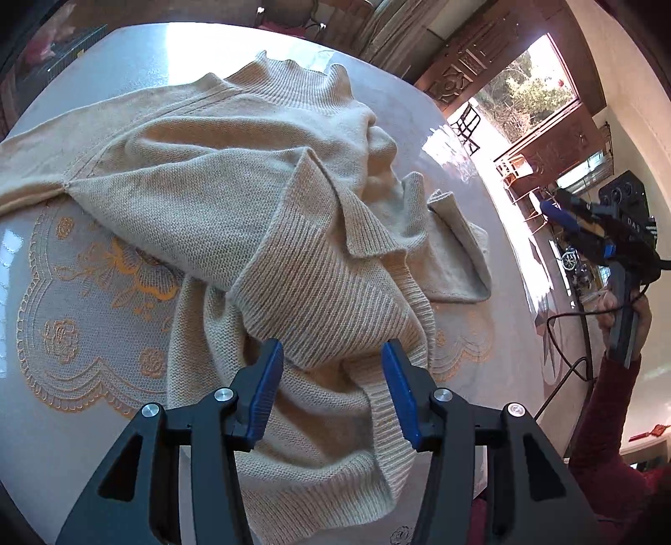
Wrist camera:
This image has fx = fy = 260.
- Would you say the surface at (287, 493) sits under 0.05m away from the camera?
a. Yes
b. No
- b
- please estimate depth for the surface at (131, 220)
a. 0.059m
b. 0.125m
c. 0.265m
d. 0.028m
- b
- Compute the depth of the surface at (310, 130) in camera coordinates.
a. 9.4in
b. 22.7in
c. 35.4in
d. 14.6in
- a
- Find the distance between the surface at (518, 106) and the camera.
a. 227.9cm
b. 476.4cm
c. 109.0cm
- a
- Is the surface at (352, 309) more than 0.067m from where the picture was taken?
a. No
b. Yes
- b
